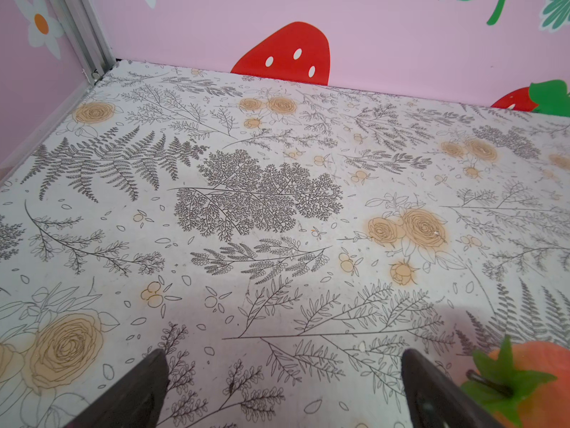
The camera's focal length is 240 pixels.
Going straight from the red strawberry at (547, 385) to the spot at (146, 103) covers forty centimetres.
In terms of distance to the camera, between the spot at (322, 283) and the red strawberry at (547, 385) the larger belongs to the spot at (322, 283).
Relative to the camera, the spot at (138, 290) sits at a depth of seventeen centimetres.
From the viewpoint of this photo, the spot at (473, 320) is seventeen centimetres away.
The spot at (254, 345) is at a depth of fifteen centimetres.
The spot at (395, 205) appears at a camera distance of twenty-four centimetres.
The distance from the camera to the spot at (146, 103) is thirty centimetres.
